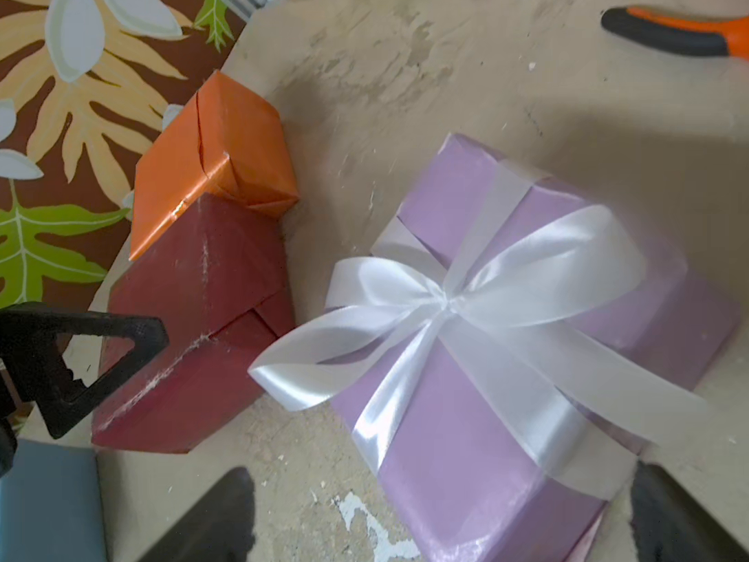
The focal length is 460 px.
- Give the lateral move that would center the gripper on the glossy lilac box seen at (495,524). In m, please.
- 0.017 m to the right
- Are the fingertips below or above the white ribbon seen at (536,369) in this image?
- below
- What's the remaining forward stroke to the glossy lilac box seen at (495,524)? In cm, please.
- 3.3 cm
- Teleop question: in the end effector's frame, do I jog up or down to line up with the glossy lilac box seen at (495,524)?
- down
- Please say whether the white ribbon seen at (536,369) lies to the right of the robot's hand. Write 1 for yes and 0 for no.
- 1
